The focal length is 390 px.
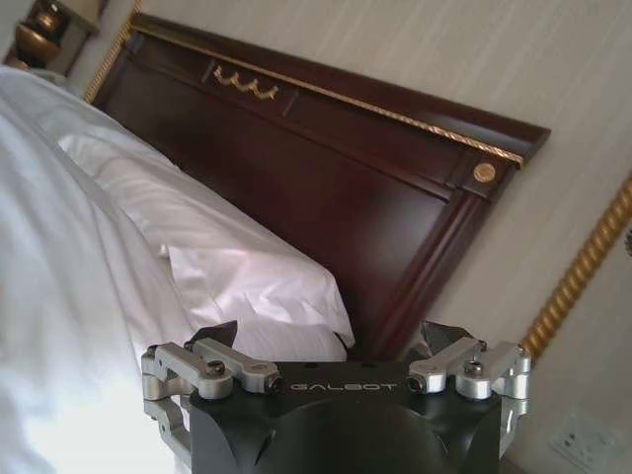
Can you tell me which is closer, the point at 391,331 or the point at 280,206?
the point at 391,331

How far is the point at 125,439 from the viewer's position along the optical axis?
0.288m

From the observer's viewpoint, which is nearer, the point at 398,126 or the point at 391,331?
the point at 391,331

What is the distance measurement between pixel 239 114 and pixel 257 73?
15.1cm

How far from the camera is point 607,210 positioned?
0.773m

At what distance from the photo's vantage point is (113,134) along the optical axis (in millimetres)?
1205

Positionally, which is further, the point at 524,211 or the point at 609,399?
the point at 524,211

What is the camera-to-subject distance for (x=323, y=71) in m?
1.176

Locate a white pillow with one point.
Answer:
(227, 257)

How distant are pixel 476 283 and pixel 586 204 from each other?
0.894ft

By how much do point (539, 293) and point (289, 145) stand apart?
784 mm

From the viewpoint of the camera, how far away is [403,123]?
1000mm

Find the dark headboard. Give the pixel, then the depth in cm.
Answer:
(325,188), 109.4 cm

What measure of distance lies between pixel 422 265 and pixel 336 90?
58.4cm

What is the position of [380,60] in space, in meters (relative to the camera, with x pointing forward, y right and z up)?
(1.147, 0.205, 0.534)

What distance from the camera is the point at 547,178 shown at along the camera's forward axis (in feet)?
2.768

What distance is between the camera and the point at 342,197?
1.058m

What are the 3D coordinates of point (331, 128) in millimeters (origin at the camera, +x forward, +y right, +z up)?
(1130, 57, 325)

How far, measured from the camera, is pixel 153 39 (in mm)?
1762
